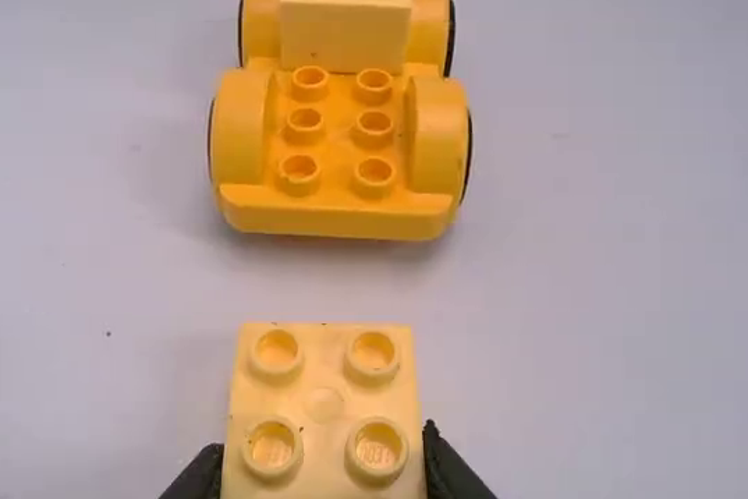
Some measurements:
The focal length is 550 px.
The gripper-frame move from the fingertips to the pale yellow block located at (x=346, y=31) is 0.2 in to the right, 2.6 in up and 3.0 in forward.
Seen from the hand camera, aiming at the four-studded yellow block located at (x=325, y=400) calls for a shift up.
